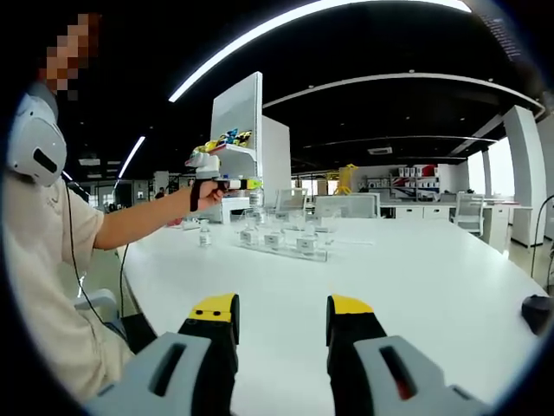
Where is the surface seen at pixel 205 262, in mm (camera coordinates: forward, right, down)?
(449, -211, 144)

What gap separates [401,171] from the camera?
4878mm

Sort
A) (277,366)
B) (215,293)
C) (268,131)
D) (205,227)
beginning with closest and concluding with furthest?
(277,366) → (215,293) → (205,227) → (268,131)

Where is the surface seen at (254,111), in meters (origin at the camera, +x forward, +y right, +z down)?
(1.357, -0.237, -0.814)

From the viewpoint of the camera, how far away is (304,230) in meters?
0.493

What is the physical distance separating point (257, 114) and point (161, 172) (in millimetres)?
5718

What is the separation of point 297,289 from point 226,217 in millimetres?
956

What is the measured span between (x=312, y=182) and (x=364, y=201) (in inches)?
166.10

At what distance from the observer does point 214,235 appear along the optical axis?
2.671 ft

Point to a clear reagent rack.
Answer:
(286, 239)

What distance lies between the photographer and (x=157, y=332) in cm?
15.5

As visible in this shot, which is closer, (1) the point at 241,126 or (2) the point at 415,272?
(2) the point at 415,272

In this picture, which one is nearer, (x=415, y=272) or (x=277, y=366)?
(x=277, y=366)

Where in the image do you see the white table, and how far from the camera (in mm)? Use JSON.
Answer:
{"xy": [406, 277], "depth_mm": 283}

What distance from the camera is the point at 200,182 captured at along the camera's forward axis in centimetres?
44.7

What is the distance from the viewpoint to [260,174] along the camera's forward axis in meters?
1.417

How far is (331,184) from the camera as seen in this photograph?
5119 mm

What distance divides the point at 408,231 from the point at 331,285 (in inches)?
22.45

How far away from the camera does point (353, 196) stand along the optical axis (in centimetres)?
124.6
